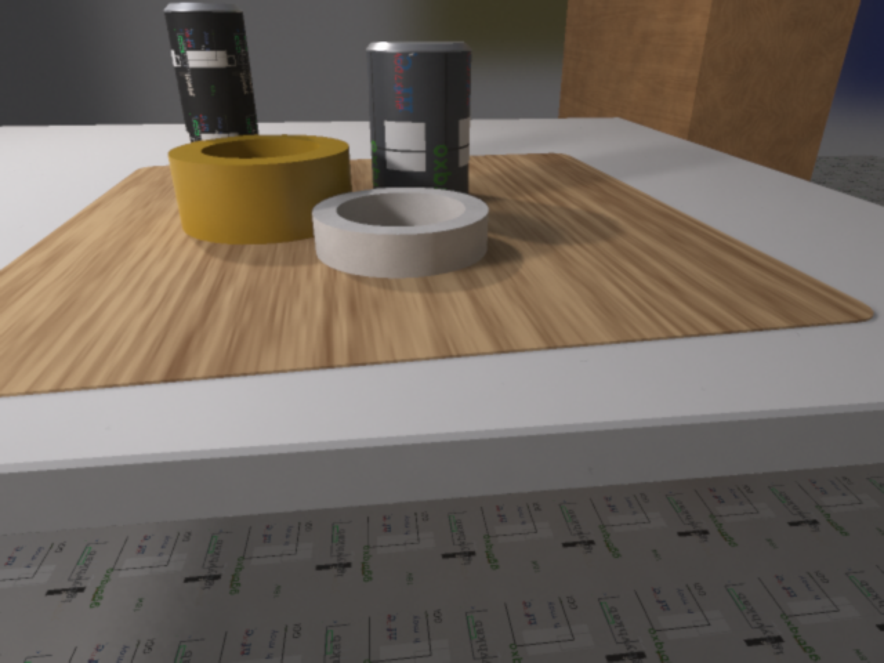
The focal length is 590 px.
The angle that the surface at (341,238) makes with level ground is 90°.
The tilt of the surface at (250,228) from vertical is 0°.
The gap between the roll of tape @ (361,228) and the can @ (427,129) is 29 mm.
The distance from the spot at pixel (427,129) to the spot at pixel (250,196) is 131 mm.
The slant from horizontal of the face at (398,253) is 90°.
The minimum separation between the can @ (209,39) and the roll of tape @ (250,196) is 6 mm.
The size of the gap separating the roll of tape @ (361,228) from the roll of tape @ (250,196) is 5 mm.
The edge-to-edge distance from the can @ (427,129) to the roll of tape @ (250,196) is 23 mm.
